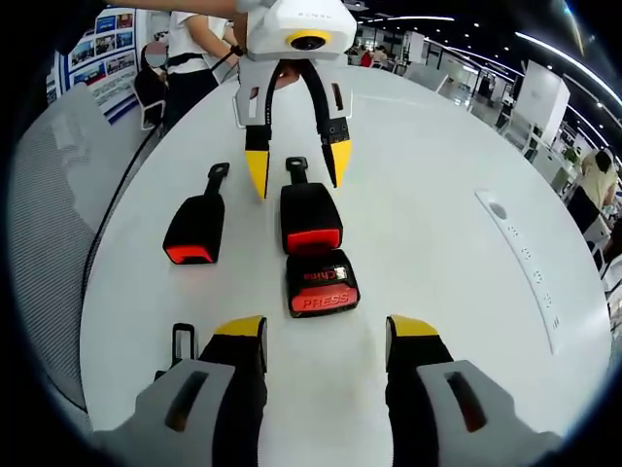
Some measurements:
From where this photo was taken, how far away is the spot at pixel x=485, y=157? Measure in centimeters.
about 35.7 centimeters
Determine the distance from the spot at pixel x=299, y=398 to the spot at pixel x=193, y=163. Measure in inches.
about 12.9 inches
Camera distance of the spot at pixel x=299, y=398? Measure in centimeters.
about 10.7 centimeters
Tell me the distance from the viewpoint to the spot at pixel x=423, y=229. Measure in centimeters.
about 20.5 centimeters
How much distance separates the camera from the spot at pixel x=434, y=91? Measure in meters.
about 0.770 meters
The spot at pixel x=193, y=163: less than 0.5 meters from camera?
yes
